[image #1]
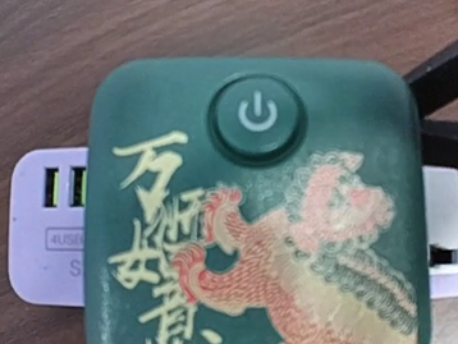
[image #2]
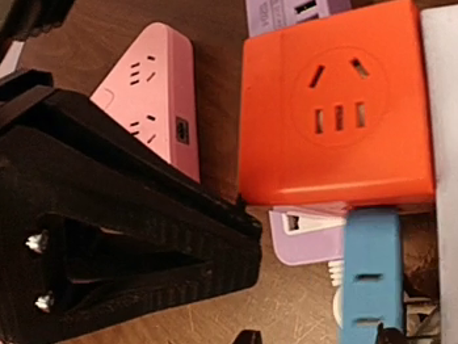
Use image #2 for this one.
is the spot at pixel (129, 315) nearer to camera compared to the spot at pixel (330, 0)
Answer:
Yes
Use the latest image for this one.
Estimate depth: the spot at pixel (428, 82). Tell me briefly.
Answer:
11.3 cm from the camera.
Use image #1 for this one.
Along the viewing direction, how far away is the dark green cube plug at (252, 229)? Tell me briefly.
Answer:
Close to 6.2 cm.
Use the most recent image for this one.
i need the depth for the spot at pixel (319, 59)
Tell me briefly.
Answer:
Approximately 12.8 cm.
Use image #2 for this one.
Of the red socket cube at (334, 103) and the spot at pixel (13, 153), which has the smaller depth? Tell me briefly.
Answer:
The spot at pixel (13, 153), it seems.
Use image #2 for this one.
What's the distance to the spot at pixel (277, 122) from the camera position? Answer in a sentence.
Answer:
Its depth is about 13.3 cm.
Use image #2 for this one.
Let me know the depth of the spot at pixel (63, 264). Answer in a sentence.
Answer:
That's 12.6 cm.
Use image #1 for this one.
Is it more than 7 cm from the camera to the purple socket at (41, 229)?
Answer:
Yes
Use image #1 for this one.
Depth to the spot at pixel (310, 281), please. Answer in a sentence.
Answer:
The depth is 6.0 cm.
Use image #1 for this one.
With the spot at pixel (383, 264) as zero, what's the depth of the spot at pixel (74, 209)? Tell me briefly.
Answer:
by 6.7 cm
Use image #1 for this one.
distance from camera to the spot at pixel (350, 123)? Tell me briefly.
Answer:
6.6 cm.
